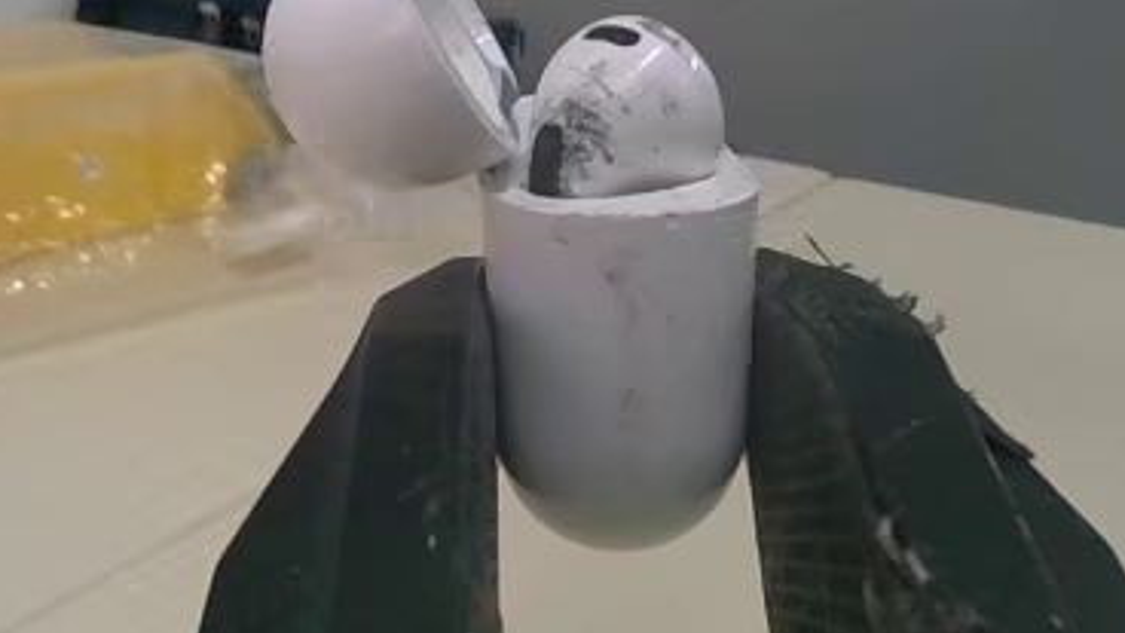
the earbud near column 625, row 102 real width = 0.5 inches
the earbud near column 625, row 102 distance from lens = 3.2 inches
d(the earbud near column 625, row 102, the lid near column 392, row 84) = 0.6 inches
depth to the lid near column 392, row 84 = 3.2 inches
